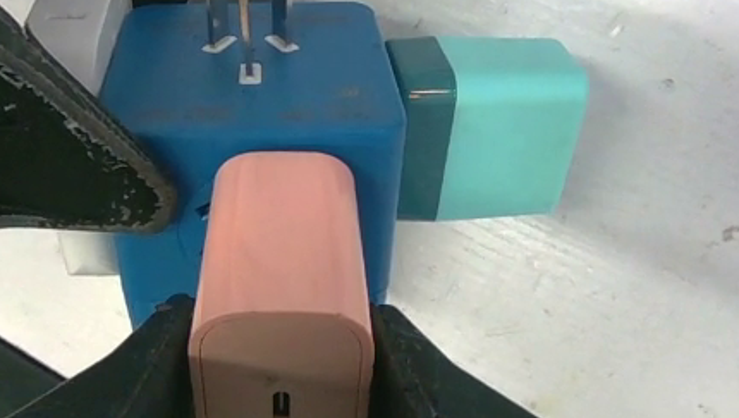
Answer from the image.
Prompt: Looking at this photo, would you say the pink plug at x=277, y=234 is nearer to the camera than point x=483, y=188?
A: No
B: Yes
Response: B: Yes

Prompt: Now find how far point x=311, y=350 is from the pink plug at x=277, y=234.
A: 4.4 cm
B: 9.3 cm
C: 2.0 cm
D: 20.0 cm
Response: C: 2.0 cm

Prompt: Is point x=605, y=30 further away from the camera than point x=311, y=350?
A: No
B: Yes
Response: B: Yes

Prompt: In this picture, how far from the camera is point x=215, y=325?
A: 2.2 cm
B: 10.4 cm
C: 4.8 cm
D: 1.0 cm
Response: B: 10.4 cm

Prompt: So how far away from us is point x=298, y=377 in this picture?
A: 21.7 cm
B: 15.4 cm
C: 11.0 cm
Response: C: 11.0 cm

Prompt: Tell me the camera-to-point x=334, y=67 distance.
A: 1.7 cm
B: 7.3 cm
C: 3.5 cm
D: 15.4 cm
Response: D: 15.4 cm

